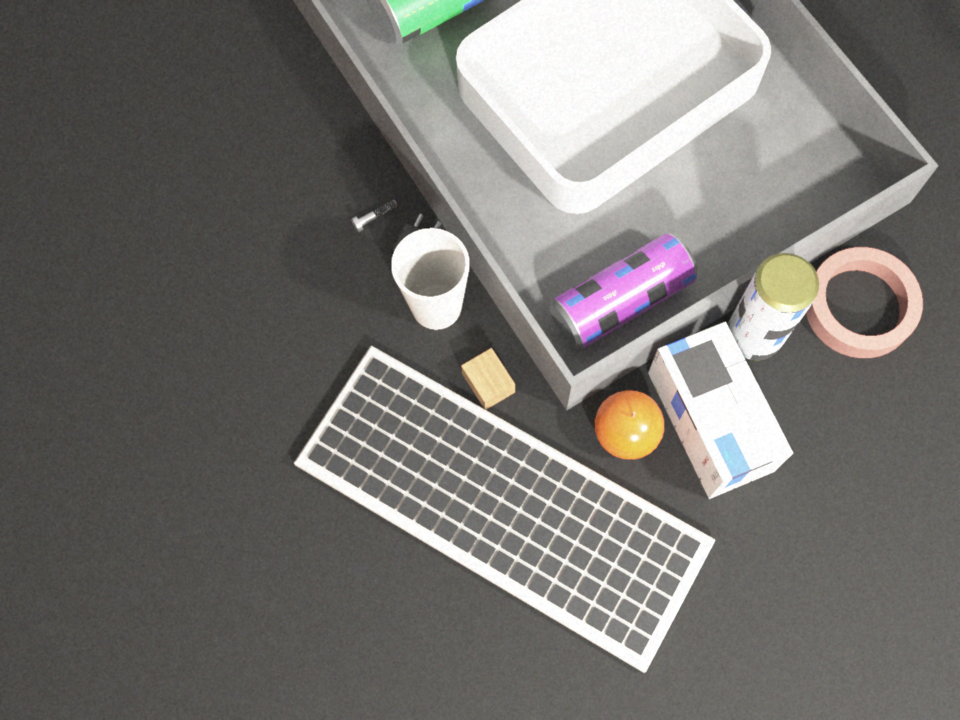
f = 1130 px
the block near (488, 379) depth estimate - 103.1 centimeters
range the can near (773, 305) to the block near (488, 379) - 26.1 centimeters
nearer of the bin near (606, 86) and the can near (773, 305) - the can
front-most of the spot at pixel (645, 178), the box near (718, 410) - the box near (718, 410)
dist the box near (718, 410) to the bin near (606, 86) - 37.4 centimeters
the spot at pixel (69, 126) depth - 115.0 centimeters
